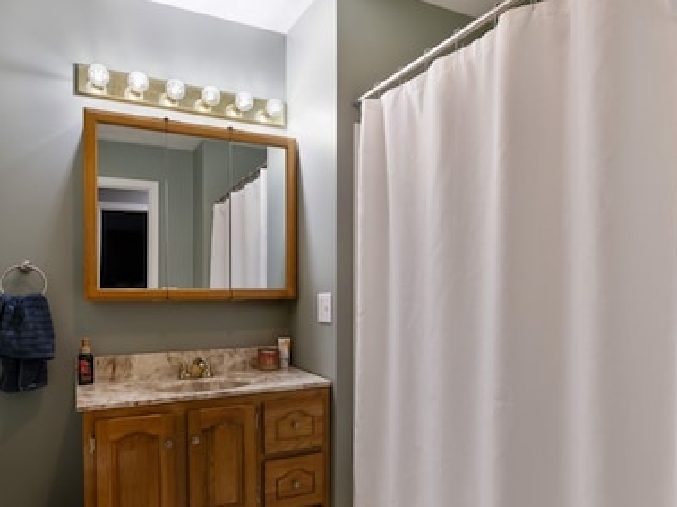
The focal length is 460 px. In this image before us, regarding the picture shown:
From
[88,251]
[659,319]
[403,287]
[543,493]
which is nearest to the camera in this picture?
[659,319]

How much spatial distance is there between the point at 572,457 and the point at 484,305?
446mm

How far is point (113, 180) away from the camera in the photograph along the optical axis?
2082 millimetres

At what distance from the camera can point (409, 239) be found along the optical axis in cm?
168

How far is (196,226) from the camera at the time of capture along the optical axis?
2225mm

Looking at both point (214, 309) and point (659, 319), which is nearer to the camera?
point (659, 319)

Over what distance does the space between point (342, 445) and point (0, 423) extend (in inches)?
56.5

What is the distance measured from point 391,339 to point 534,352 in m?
0.63

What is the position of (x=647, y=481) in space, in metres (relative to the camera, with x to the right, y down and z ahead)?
(0.64, 0.47, 0.93)

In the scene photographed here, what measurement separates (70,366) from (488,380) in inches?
68.8

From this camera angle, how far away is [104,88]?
2142mm

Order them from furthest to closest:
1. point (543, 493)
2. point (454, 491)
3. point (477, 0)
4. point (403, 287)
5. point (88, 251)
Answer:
1. point (477, 0)
2. point (88, 251)
3. point (403, 287)
4. point (454, 491)
5. point (543, 493)

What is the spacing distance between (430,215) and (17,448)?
193cm

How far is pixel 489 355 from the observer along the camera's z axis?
4.06ft

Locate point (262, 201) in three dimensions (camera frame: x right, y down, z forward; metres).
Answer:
(-0.39, -0.25, 2.36)

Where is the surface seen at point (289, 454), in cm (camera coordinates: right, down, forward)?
(-21, 85, 187)

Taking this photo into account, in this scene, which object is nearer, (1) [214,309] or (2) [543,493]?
(2) [543,493]

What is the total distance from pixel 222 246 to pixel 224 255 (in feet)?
0.15

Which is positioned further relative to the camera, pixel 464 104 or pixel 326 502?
pixel 326 502

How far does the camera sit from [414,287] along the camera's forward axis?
1.64m

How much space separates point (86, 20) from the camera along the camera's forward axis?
216cm

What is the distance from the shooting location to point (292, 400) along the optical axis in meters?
1.89

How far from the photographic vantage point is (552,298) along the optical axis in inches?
46.1
